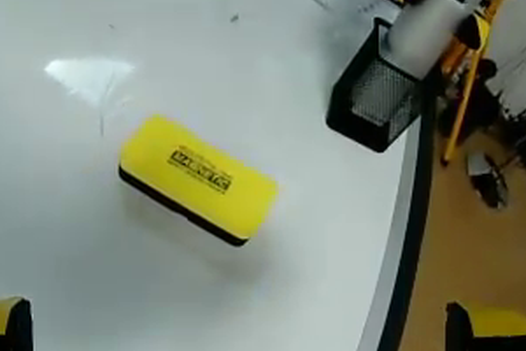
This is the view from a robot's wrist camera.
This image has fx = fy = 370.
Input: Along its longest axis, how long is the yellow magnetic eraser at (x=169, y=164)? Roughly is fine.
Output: 11 centimetres.
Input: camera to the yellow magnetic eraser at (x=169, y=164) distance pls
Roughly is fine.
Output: 25 centimetres.
